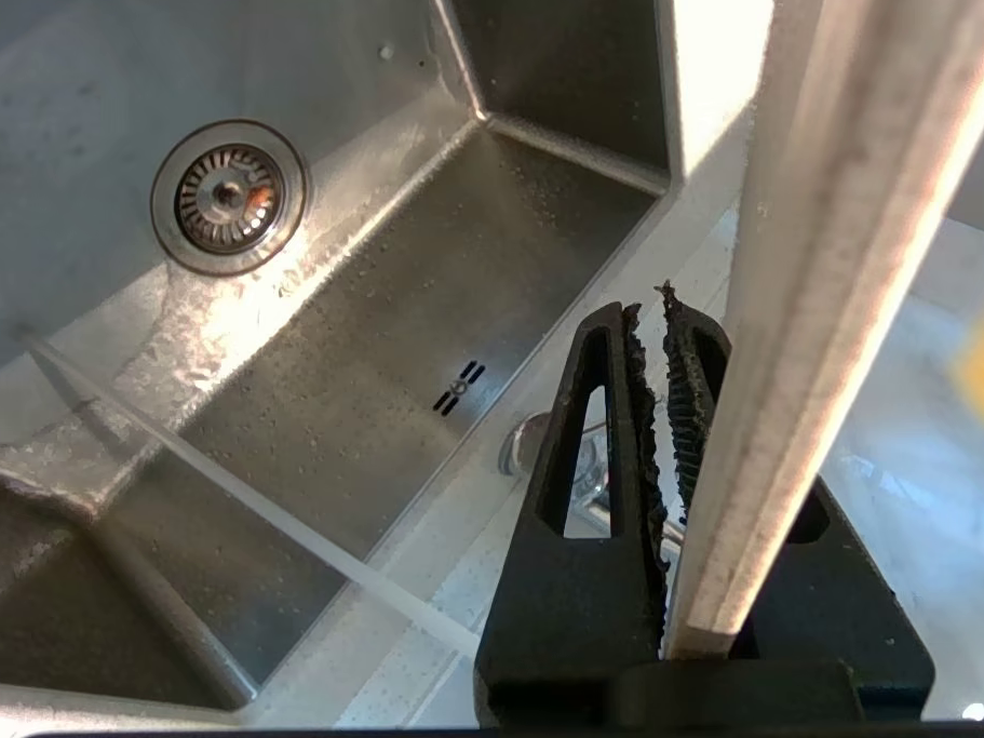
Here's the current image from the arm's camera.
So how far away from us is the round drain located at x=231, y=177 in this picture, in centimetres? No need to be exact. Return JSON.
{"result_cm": 49}

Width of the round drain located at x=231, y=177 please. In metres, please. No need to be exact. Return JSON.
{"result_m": 0.11}

